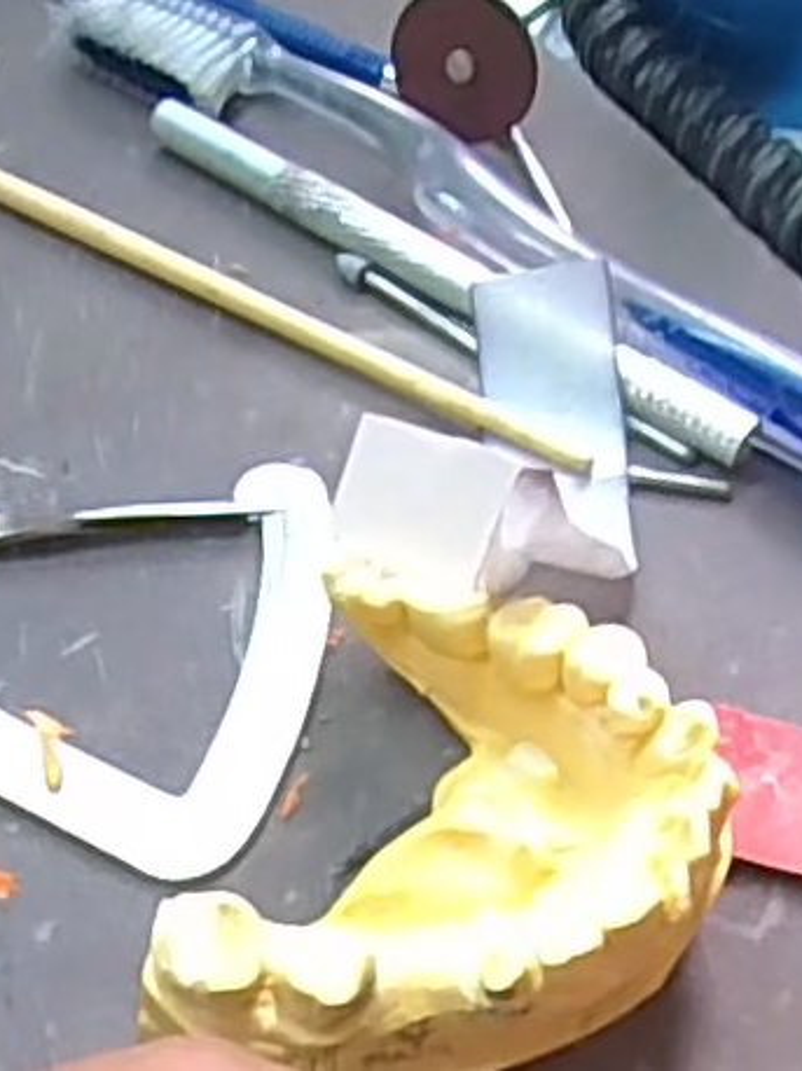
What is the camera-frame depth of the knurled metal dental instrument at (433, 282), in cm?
23.5
